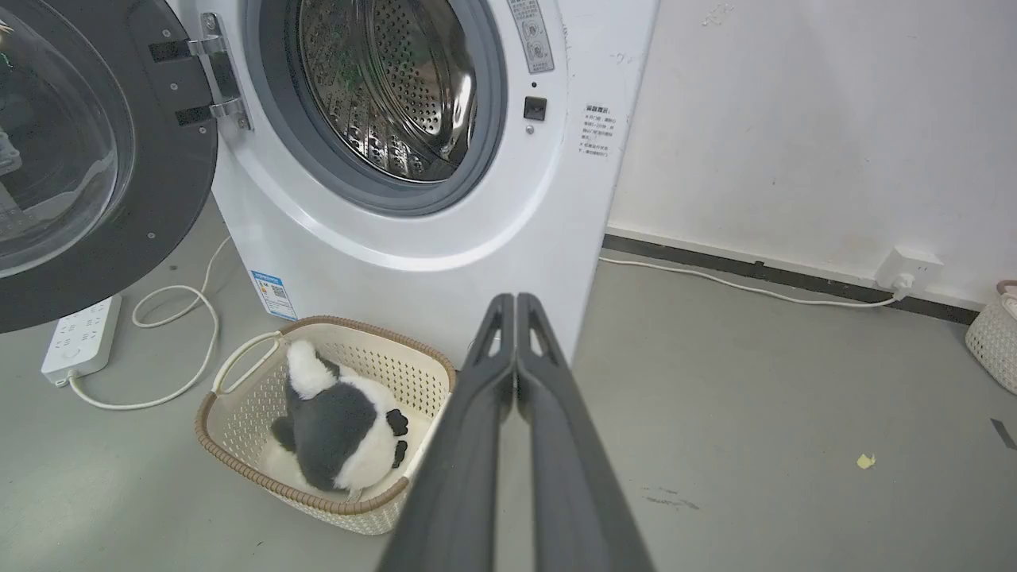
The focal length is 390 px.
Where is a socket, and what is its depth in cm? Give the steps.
Pixel: (916, 263)
Edges: (881, 265), (936, 278)
Size in the image = √((936 - 881)² + (278 - 265)²) = 57 px
True size ≈ 11.4 cm
Distance = focal length · true size / size in the image = 390 · 11.4 / 57 = 78.0 cm
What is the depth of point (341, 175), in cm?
54.1
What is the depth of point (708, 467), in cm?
60.4
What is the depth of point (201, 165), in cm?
49.4
